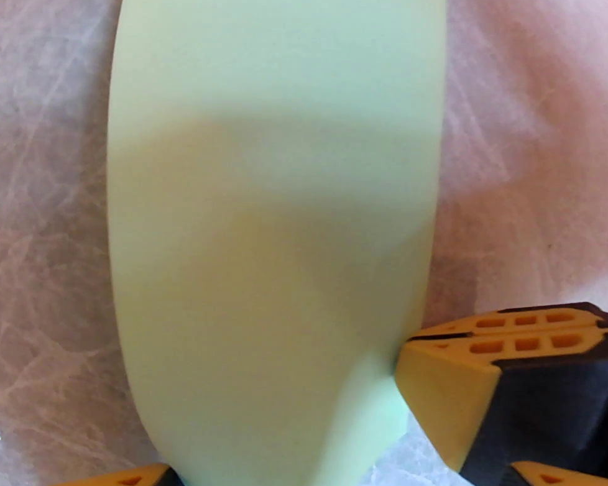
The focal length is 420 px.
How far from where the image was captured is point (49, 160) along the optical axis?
7.6cm

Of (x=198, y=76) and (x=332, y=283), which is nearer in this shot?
(x=198, y=76)

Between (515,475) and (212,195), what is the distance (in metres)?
0.094

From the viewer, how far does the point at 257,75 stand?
0.312ft

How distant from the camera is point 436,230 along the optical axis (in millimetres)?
130

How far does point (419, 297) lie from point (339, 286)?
3.2 cm

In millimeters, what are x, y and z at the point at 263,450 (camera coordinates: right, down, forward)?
(-12, 58, 107)

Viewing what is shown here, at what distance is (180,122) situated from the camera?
0.088m

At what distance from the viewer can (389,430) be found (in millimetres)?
129

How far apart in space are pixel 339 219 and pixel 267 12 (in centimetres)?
5.9

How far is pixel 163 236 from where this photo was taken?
9.0cm

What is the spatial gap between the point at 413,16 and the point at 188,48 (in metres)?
0.074

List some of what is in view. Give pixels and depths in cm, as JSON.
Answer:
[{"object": "paper", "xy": [276, 191], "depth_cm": 10.1}]

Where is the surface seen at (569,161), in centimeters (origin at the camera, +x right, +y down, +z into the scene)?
(12.9, -4.3, 17.0)

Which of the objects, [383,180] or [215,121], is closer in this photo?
[215,121]

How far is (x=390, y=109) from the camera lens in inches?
4.56

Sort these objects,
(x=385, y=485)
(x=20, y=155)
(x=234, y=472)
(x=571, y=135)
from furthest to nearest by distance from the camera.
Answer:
(x=571, y=135) > (x=385, y=485) > (x=234, y=472) > (x=20, y=155)

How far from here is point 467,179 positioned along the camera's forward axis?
0.135 metres
